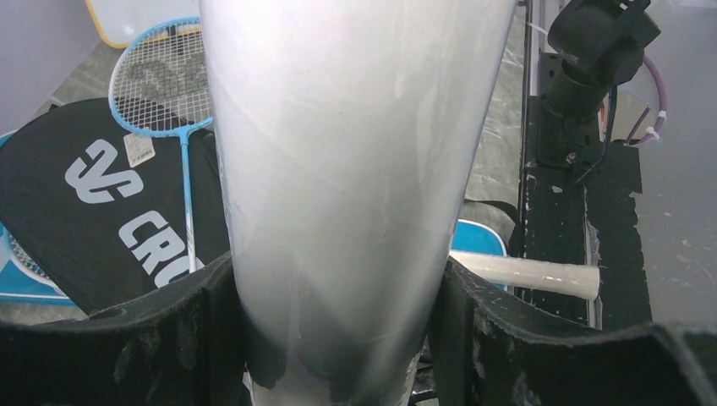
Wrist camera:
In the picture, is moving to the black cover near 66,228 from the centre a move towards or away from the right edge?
Away from
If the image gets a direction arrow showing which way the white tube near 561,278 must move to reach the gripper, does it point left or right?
Left
